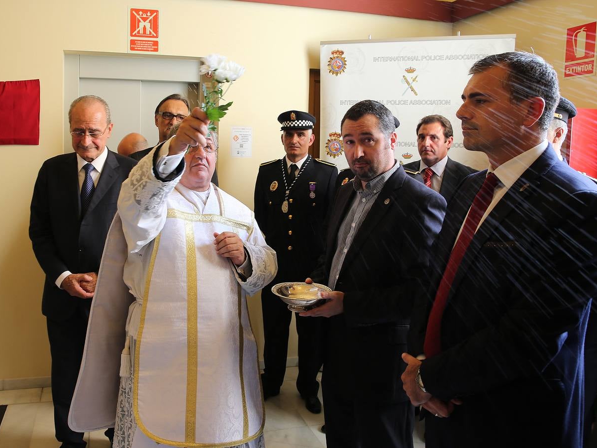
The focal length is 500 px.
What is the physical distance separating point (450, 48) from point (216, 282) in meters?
2.87

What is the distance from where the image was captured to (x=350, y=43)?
3.84m

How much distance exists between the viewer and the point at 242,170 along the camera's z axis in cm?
392

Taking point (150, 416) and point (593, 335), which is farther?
point (593, 335)

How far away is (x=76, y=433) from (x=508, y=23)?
13.2ft

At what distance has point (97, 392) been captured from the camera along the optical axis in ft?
6.44

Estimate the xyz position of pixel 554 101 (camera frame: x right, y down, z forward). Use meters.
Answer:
(0.67, -0.32, 1.29)

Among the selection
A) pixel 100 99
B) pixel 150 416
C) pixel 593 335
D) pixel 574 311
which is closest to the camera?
pixel 574 311

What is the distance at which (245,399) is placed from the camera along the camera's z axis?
186 cm

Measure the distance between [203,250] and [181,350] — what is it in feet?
1.21

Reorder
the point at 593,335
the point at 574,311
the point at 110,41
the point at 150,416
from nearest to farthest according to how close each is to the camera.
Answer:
the point at 574,311
the point at 150,416
the point at 593,335
the point at 110,41

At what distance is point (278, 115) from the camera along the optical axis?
3841mm

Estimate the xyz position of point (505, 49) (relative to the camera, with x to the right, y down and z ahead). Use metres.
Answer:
(1.52, -1.28, 3.64)

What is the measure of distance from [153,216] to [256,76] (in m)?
2.48

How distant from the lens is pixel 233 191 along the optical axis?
392cm

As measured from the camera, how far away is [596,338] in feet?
7.06

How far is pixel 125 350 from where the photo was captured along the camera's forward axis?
1.87m

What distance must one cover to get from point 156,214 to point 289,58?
2.64 meters

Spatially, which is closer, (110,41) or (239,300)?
(239,300)

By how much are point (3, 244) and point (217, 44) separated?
212cm

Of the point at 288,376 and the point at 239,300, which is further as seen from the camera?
the point at 288,376

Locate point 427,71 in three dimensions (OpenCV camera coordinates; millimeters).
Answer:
(995, -1176, 3835)

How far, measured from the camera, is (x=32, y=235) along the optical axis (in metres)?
2.69
